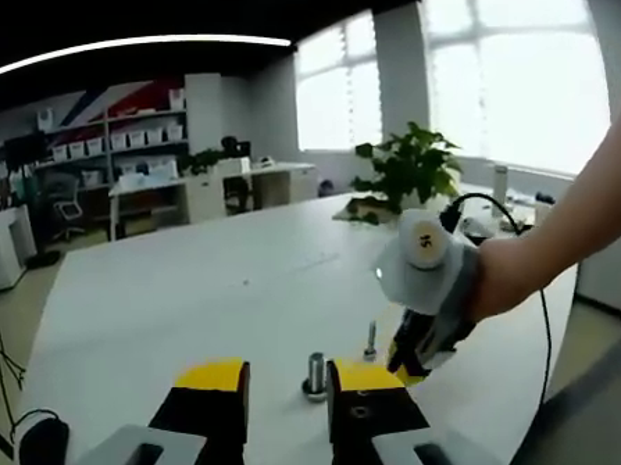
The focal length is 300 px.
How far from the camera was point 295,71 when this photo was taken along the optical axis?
4.40m

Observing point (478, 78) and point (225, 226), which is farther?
point (478, 78)

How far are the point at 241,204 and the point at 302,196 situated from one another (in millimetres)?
1027

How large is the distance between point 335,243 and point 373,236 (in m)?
0.13

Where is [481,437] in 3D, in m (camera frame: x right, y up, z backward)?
(0.203, -0.231, -0.231)

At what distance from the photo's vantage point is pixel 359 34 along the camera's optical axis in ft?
10.52

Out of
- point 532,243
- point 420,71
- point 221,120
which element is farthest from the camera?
point 221,120

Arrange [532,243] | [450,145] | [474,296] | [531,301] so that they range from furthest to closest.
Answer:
[450,145], [531,301], [474,296], [532,243]

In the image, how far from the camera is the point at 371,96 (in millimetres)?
3341

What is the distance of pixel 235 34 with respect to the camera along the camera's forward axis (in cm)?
358.5

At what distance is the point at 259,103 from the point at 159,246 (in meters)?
5.36

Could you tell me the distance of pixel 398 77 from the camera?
280.2cm

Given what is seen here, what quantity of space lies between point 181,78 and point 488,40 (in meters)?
5.28

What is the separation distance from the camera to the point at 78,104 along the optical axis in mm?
3826

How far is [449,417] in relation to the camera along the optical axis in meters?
0.27

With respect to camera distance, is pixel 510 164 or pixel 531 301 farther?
pixel 510 164

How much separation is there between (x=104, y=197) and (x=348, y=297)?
209.86 inches

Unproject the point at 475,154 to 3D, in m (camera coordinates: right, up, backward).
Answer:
(1.555, 0.714, -2.366)

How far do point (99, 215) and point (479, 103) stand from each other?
579.7cm

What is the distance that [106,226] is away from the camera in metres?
3.98

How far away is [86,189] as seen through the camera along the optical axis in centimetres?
410.3

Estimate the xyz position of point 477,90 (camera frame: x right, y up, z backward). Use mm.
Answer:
(1566, 1286, -2165)

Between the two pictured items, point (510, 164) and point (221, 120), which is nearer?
point (510, 164)
